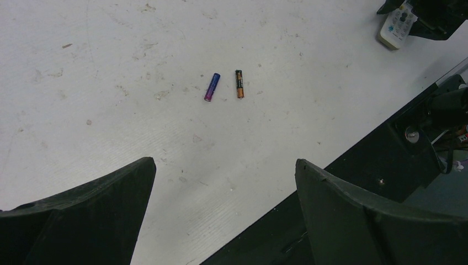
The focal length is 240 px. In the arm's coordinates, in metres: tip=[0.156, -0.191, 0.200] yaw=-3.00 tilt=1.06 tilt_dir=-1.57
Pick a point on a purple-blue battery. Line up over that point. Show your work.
Purple-blue battery: pixel (217, 77)
Where the gripper would land: (197, 168)
Error right in the picture: about 0.023 m
Error up in the picture: about 0.133 m
Picture right, in the arm's axes = (cos(yaw), sin(yaw)) = (cos(-3.00), sin(-3.00)) = (-0.990, -0.141)
Picture up, in the arm's axes = (-sin(yaw), cos(yaw)) = (0.141, -0.990)
Move = error right * picture right + error up * picture up = 0.023 * (-0.990, -0.141) + 0.133 * (0.141, -0.990) = (-0.004, -0.135) m
Target = tip + move = (0.156, -0.191) + (-0.004, -0.135) = (0.152, -0.326) m
Distance to move = sqrt((-0.004)^2 + (-0.135)^2) = 0.135 m
Lined up before the move (within 0.02 m)? 0.135 >= 0.02, so no
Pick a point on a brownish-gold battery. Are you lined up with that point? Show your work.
Brownish-gold battery: pixel (239, 80)
Where the gripper would land: (197, 168)
Error right in the picture: about 0.058 m
Error up in the picture: about 0.132 m
Picture right, in the arm's axes = (cos(yaw), sin(yaw)) = (cos(-3.00), sin(-3.00)) = (-0.990, -0.141)
Picture up, in the arm's axes = (-sin(yaw), cos(yaw)) = (0.141, -0.990)
Move = error right * picture right + error up * picture up = 0.058 * (-0.990, -0.141) + 0.132 * (0.141, -0.990) = (-0.039, -0.139) m
Target = tip + move = (0.156, -0.191) + (-0.039, -0.139) = (0.117, -0.330) m
Distance to move = sqrt((-0.039)^2 + (-0.139)^2) = 0.144 m
Lined up (within 0.02 m)? 0.144 >= 0.02, so no
